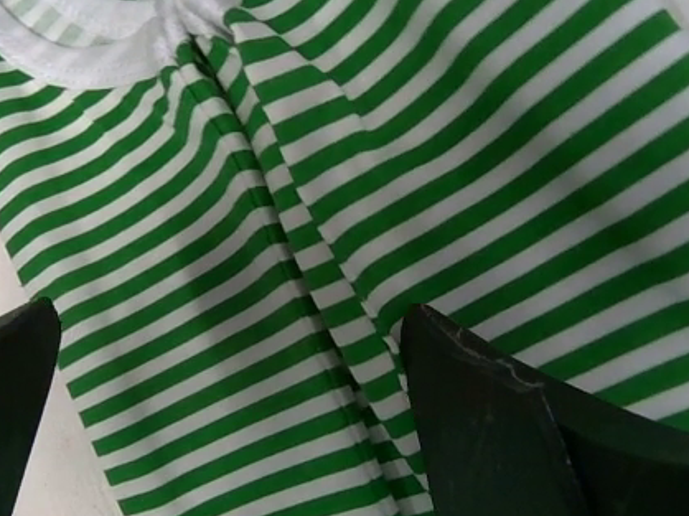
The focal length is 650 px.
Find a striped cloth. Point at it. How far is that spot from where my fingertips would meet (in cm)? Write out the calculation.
Where the fingertips would meet: at (228, 319), depth ≈ 14.9 cm
Striped cloth: at (279, 96), depth ≈ 16.9 cm
Forward = object depth − fingertip depth = 16.9 − 14.9 = 2.0 cm
Right of the fingertips ≈ 1.2 cm
Down from the fingertips ≈ -5.6 cm
Total distance = √(forward² + right² + down²) = √(2.0² + 1.2² + (-5.6)²) = 6.1 cm
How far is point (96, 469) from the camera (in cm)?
21.6
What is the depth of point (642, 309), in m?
0.14
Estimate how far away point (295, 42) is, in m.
0.17
